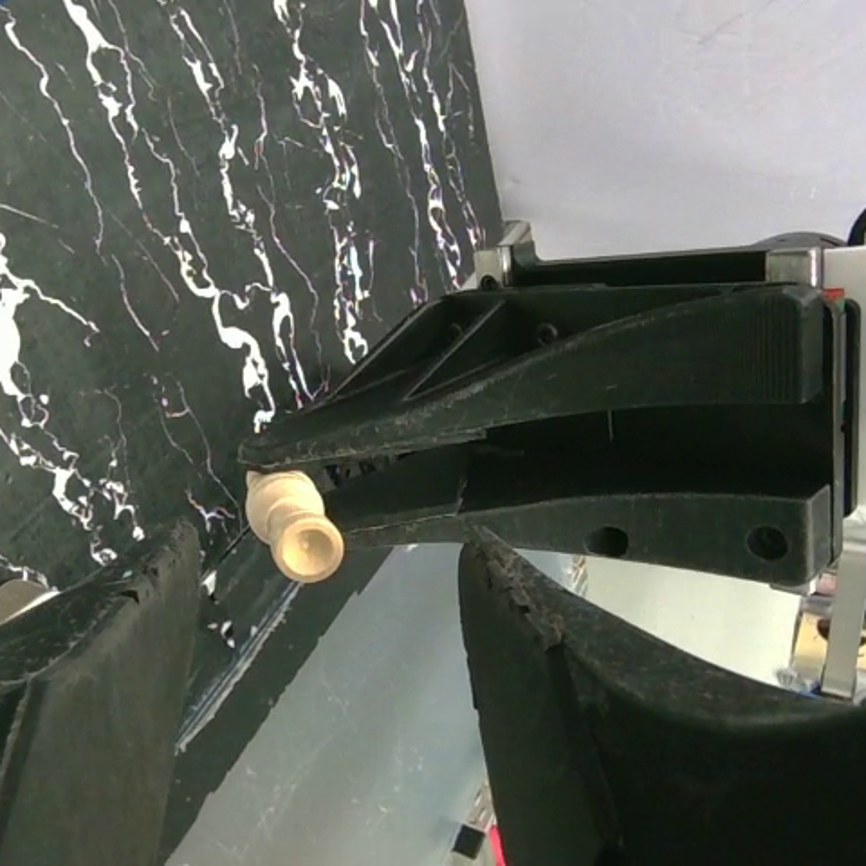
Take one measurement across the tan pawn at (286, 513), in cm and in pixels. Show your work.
True size ≈ 2.6 cm
Endpoints: (267, 475), (320, 580)
Size in the image = √((320 - 267)² + (580 - 475)²) = 118 px
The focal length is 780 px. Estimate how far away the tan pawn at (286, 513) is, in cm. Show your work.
Distance = focal length × true size / size in the image = 780 × 2.6 / 118 = 17.2 cm
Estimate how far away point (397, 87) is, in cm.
57.1
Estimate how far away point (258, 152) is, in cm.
45.4
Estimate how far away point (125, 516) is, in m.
0.399
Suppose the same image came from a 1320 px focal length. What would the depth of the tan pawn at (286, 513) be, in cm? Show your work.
Distance = focal length × true size / size in the image = 1320 × 2.6 / 118 = 29.1 cm
